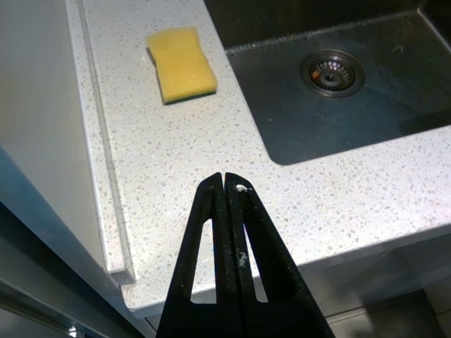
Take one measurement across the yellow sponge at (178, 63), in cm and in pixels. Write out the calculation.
Real size ≈ 5.5 cm
Edge pixels: (157, 70), (205, 56)
Size in pixels = √((205 − 157)² + (70 − 56)²) = 50 px
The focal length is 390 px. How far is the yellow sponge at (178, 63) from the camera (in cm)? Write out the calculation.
Depth = focal length × real size ÷ size in pixels = 390 × 5.5 ÷ 50 = 42.9 cm
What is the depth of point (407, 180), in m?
0.384
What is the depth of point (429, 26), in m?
0.760
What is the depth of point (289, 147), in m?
0.672
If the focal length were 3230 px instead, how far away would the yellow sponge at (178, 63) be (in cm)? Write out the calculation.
Depth = focal length × real size ÷ size in pixels = 3230 × 5.5 ÷ 50 = 355.3 cm
